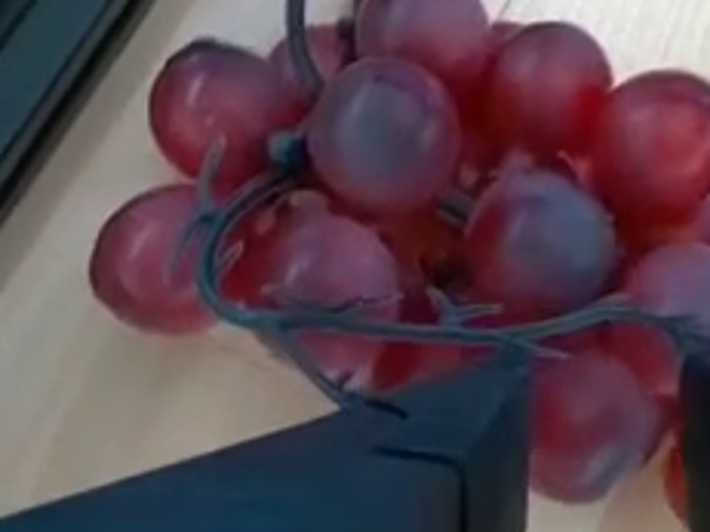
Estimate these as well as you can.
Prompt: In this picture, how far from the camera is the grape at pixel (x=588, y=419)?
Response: 4.8 inches

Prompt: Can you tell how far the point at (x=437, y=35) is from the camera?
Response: 5.4 inches

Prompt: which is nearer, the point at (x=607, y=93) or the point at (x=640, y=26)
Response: The point at (x=607, y=93)

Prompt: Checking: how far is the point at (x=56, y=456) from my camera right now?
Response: 5.8 inches

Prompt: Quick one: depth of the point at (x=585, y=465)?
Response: 4.9 inches

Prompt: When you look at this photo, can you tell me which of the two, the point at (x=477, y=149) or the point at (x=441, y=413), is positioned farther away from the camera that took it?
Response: The point at (x=477, y=149)

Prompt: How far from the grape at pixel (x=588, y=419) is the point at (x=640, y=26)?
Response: 3.3 inches

